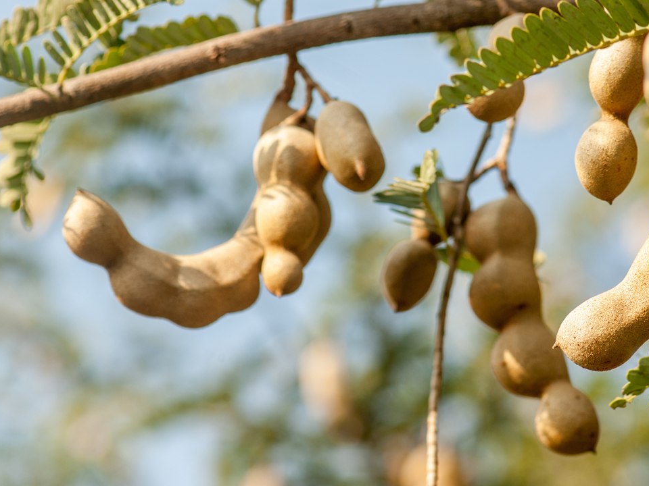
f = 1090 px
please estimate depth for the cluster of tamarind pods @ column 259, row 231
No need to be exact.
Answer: 46 cm
